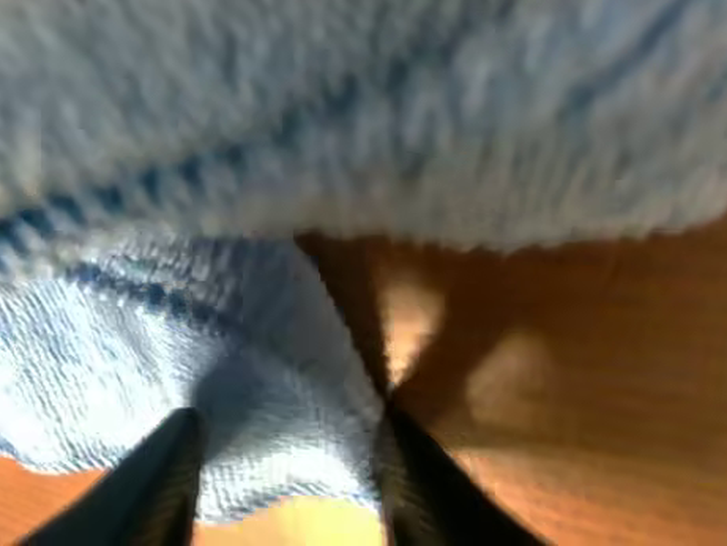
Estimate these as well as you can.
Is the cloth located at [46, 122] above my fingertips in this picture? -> Yes.
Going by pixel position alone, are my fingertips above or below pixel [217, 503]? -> Above.
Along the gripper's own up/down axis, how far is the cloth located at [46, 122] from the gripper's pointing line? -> 2.3 in up.
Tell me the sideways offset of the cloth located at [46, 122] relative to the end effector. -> 1.5 in to the left.
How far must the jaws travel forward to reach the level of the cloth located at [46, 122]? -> 0.4 in.
